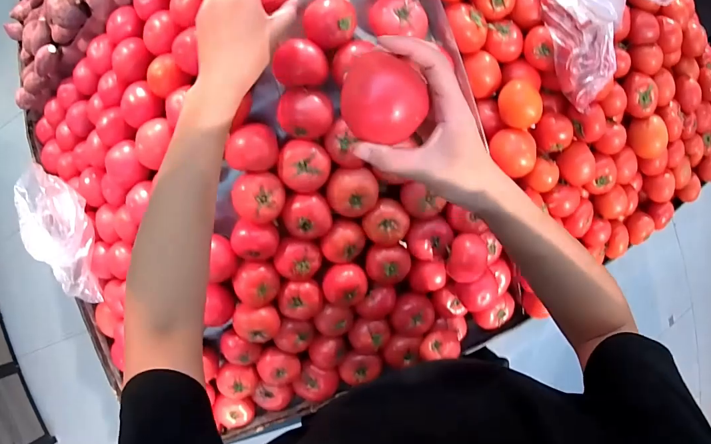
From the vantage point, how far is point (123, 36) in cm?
50.7

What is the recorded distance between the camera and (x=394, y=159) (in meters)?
0.31

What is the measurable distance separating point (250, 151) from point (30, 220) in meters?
0.47

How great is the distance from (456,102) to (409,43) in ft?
0.19

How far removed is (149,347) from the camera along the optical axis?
322mm

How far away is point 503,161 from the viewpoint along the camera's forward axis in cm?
50.6

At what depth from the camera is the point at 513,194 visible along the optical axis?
345 mm

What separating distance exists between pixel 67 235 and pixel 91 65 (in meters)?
0.28

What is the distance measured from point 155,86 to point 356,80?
33.9cm

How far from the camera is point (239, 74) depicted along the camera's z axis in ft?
1.17

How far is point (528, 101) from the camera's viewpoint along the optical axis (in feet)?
1.59

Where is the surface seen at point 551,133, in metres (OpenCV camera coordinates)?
(0.275, -0.119, 0.515)

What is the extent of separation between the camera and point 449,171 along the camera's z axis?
12.52 inches

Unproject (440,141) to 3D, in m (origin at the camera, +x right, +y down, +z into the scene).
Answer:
(0.066, -0.061, 0.309)

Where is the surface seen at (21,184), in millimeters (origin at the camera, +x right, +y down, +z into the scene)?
(-611, -63, 570)

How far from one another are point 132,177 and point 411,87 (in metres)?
0.43

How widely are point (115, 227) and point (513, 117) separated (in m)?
0.62

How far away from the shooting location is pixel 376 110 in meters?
0.30
